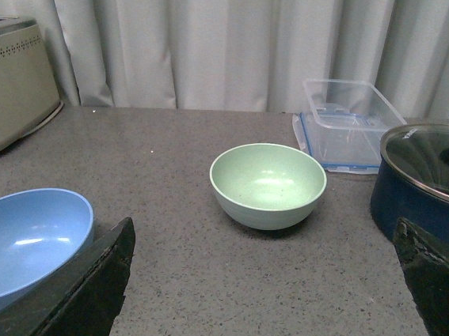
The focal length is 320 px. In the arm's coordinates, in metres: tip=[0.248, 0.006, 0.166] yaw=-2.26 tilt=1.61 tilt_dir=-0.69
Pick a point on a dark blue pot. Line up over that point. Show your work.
Dark blue pot: at (412, 208)
Going straight down, the gripper lands: below the picture
Error right in the picture: about 0.169 m
Error up in the picture: about 0.174 m
Picture right, in the arm's axes = (cos(yaw), sin(yaw)) = (cos(-2.26), sin(-2.26)) = (-0.636, -0.772)
Picture up, in the arm's axes = (-sin(yaw), cos(yaw)) = (0.772, -0.636)
Move = error right * picture right + error up * picture up = 0.169 * (-0.636, -0.772) + 0.174 * (0.772, -0.636) = (0.027, -0.241) m
New position = tip + move = (0.248, 0.006) + (0.027, -0.241) = (0.275, -0.235) m
Distance to move = sqrt(0.027^2 + (-0.241)^2) = 0.243 m
Lined up to begin with (within 0.02 m)? 0.243 >= 0.02, so no
